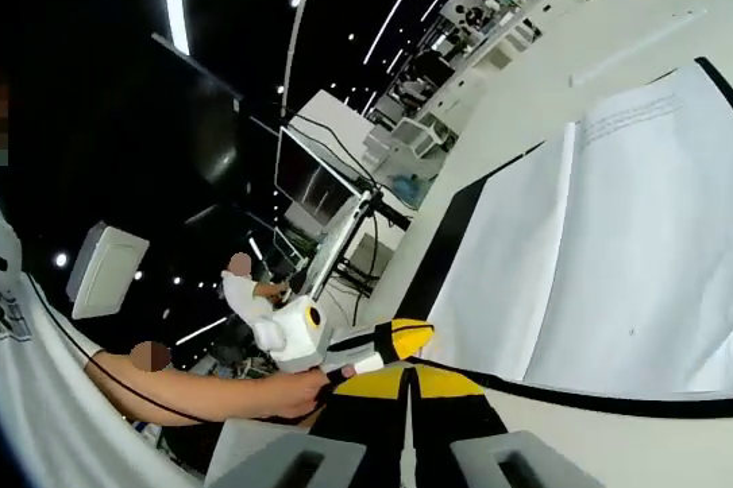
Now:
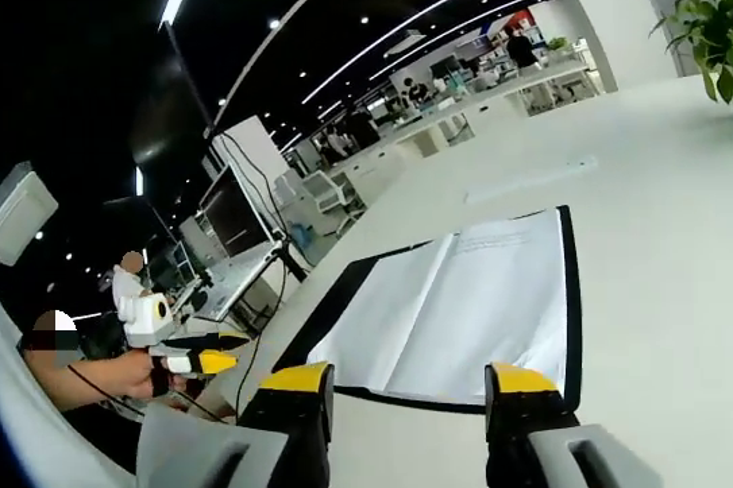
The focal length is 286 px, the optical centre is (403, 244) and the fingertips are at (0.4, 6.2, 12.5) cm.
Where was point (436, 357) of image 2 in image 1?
[605, 312]
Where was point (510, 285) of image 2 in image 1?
[687, 168]
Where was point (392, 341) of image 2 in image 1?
[530, 286]
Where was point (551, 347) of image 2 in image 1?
out of view
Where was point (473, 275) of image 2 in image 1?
[625, 165]
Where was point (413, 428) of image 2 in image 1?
[573, 440]
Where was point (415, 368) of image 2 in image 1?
[571, 335]
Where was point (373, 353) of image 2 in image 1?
[502, 312]
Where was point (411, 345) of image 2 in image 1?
[560, 292]
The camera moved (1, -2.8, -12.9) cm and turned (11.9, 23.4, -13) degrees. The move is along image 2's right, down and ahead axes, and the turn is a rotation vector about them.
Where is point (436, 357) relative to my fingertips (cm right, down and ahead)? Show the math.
In image 1: (605, 312)
Lens distortion: too large to triangulate
Depth by eye ≈ 28.4 cm
Right of the camera ≈ 3.6 cm
Down from the camera ≈ 12.0 cm
From the fingertips = (right, down, depth) − fingertips = (3.6, 12.0, 28.4) − (0.4, 6.2, 12.5) = (3.2, 5.8, 15.9) cm
Between the fingers? no
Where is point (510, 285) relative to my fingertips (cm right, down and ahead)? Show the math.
In image 1: (687, 168)
Lens distortion: too large to triangulate
Depth by eye ≈ 31.5 cm
Right of the camera ≈ 12.6 cm
Down from the camera ≈ 4.8 cm
From the fingertips = (right, down, depth) − fingertips = (12.6, 4.8, 31.5) − (0.4, 6.2, 12.5) = (12.2, -1.4, 19.0) cm
Between the fingers? no
